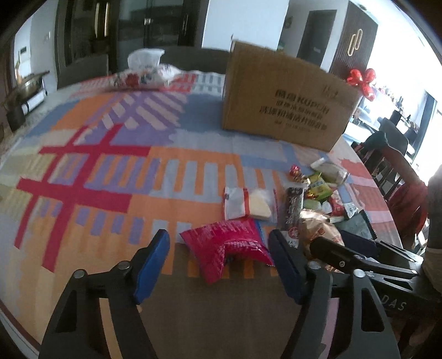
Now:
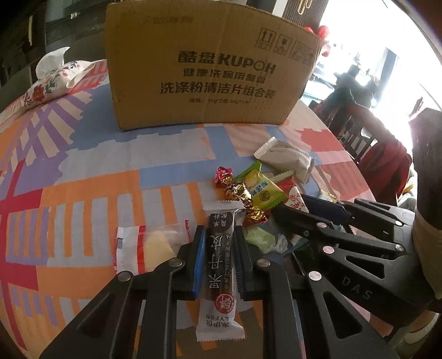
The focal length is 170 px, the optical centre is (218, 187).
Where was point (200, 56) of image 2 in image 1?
[288, 95]
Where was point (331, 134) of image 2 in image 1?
[363, 166]
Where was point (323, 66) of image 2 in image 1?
[368, 111]
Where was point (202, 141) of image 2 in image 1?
[279, 150]
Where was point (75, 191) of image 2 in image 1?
[188, 155]
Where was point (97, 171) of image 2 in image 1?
[207, 148]
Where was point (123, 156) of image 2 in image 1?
[227, 145]
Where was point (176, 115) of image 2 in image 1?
[264, 129]
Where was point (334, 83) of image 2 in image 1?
[377, 128]
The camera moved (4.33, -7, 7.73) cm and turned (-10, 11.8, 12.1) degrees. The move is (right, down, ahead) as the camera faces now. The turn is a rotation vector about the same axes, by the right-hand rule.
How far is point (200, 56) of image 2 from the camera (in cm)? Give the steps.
Same point in image 1: (288, 95)
Lens distortion: too large to triangulate
Depth by eye ~ 12.0 cm
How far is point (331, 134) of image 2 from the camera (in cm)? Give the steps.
Same point in image 1: (363, 166)
Lens distortion: too large to triangulate
Depth by eye ~ 26.9 cm
